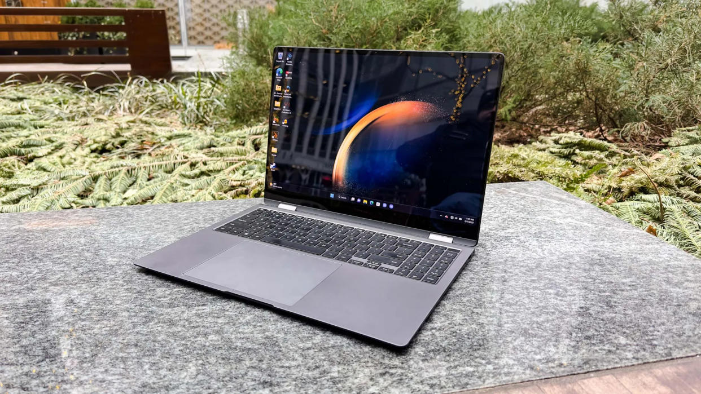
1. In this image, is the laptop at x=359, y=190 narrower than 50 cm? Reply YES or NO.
YES
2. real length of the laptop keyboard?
around 29.8 cm
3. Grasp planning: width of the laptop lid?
around 29.4 cm
